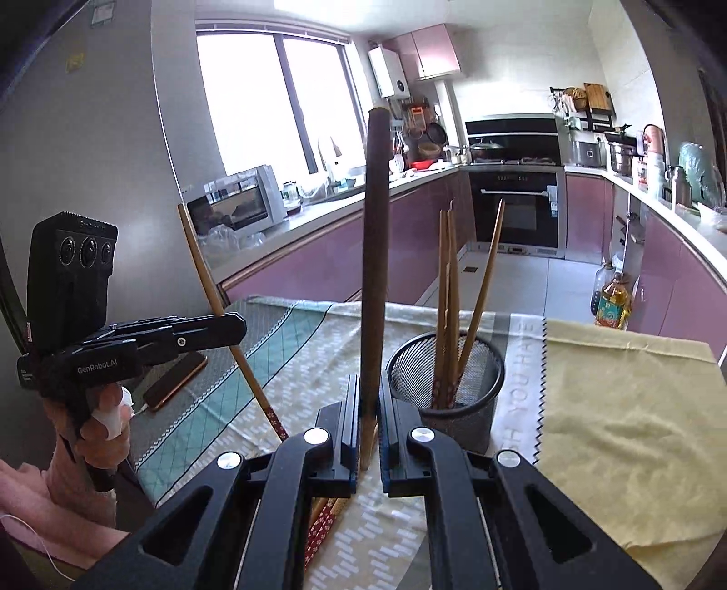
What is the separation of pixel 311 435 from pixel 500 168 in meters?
2.35

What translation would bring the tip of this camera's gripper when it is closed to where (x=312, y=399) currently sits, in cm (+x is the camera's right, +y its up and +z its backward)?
(-6.5, -6.8, -19.6)

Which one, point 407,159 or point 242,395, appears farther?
point 407,159

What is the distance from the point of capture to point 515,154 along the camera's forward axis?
1.87m

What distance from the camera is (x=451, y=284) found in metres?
0.21

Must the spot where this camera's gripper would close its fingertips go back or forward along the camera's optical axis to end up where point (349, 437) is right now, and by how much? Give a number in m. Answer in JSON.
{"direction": "back", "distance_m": 0.049}

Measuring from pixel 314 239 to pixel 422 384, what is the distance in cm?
82.1

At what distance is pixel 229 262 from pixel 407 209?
105.5 centimetres

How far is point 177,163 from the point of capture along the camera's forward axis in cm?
93.2

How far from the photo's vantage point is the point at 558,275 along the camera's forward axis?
5.555 ft

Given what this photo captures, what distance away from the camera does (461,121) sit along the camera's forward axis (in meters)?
2.12

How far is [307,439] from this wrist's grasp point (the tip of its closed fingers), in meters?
0.06

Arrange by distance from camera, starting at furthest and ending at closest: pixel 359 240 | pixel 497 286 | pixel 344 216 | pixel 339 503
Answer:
1. pixel 497 286
2. pixel 359 240
3. pixel 344 216
4. pixel 339 503

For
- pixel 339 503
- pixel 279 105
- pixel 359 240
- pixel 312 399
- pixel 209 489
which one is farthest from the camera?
pixel 279 105

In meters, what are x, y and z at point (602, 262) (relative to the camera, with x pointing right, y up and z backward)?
(1.878, 0.412, -1.583)

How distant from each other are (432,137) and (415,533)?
290.1 centimetres

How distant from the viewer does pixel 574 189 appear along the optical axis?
1.50 m

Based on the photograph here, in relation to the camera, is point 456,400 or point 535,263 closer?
point 456,400

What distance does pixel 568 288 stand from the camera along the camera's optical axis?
5.039 ft

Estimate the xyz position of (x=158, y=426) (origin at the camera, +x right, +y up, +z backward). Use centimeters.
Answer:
(-32.1, -17.5, -32.0)

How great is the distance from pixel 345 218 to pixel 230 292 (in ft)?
1.83

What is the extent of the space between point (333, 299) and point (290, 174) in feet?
3.40

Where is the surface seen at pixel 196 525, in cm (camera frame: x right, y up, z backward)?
(-4.3, -5.4, -4.6)

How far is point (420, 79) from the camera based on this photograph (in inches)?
74.05

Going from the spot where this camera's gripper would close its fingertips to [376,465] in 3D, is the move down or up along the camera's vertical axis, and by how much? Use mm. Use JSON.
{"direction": "down", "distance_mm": 105}

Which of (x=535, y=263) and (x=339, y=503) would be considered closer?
(x=339, y=503)

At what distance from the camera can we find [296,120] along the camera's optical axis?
4.923ft
